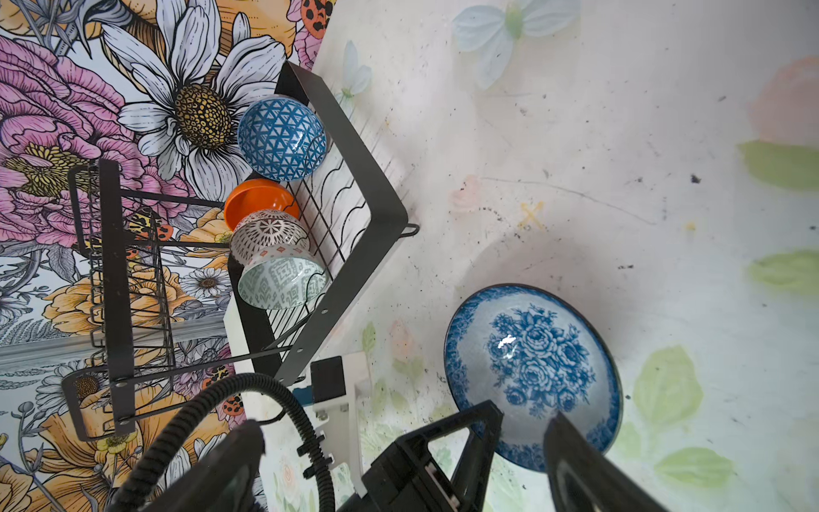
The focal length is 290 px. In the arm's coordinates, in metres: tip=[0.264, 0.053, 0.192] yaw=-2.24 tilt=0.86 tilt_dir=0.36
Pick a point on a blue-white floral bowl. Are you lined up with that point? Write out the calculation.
Blue-white floral bowl: at (531, 368)
Going straight down, the gripper lands at: (558, 330)
Offset right in the picture ~ -0.020 m
Offset up in the picture ~ -0.035 m
Picture right, in the arm's axes = (cos(yaw), sin(yaw)) = (cos(-2.24), sin(-2.24)) = (-0.620, -0.784)
Picture up, in the arm's axes = (-sin(yaw), cos(yaw)) = (0.784, -0.620)
Move = offset right * picture right + offset up * picture up = -0.020 * (-0.620, -0.784) + (-0.035) * (0.784, -0.620) = (-0.015, 0.037) m
New position = tip + move = (0.264, 0.053) + (-0.015, 0.037) = (0.249, 0.090) m
Length of the move = sqrt((-0.015)**2 + 0.037**2) = 0.040 m
Lined up (within 0.02 m)? 0.040 >= 0.02, so no
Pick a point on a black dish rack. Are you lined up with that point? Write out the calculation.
Black dish rack: at (354, 222)
Going straight down, the gripper lands at: (558, 330)
Offset right in the picture ~ -0.251 m
Offset up in the picture ~ 0.092 m
Picture right, in the arm's axes = (cos(yaw), sin(yaw)) = (cos(-2.24), sin(-2.24)) = (-0.620, -0.784)
Picture up, in the arm's axes = (-sin(yaw), cos(yaw)) = (0.784, -0.620)
Move = offset right * picture right + offset up * picture up = -0.251 * (-0.620, -0.784) + 0.092 * (0.784, -0.620) = (0.228, 0.140) m
New position = tip + move = (0.264, 0.053) + (0.228, 0.140) = (0.492, 0.193) m
Length of the move = sqrt(0.228**2 + 0.140**2) = 0.268 m
Lined up (within 0.02 m)? 0.268 >= 0.02, so no
